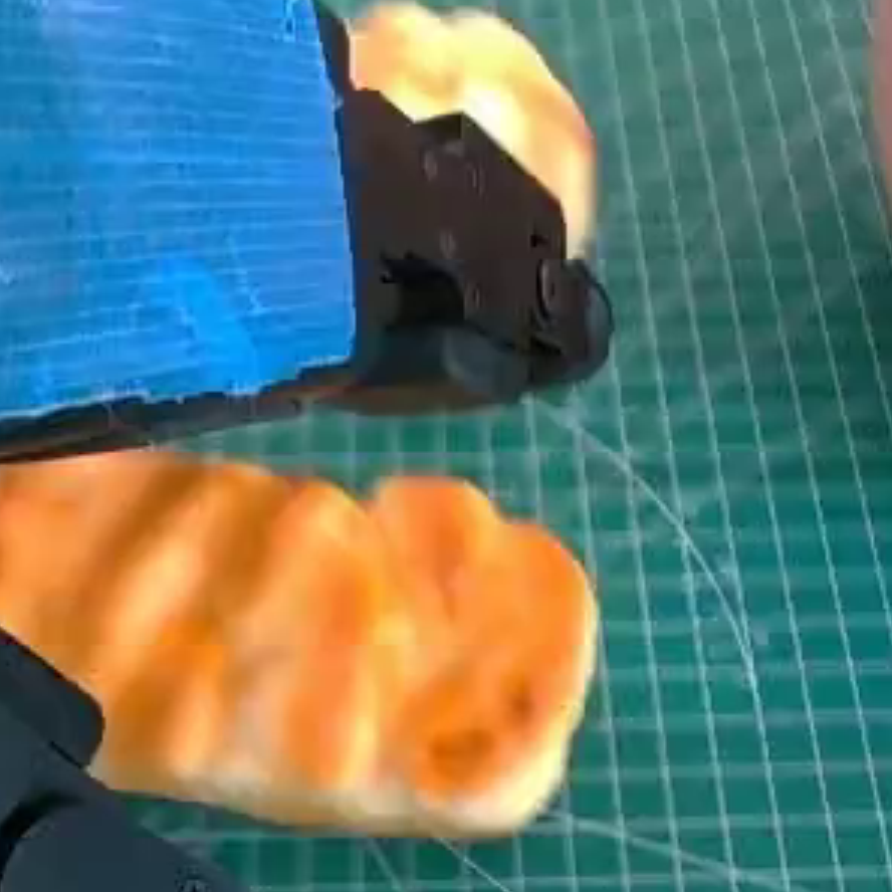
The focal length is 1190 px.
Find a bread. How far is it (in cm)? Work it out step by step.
Position in the image: (311, 643)
Edges: (255, 819), (287, 476)
Size in the image = √((287 − 255)² + (819 − 476)²) = 344 px
Real size ≈ 5.5 cm
Depth = focal length × real size / size in the image = 1190 × 5.5 / 344 = 19.0 cm
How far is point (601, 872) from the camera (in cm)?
21.4
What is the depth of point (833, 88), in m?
0.290
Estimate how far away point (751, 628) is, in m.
0.232
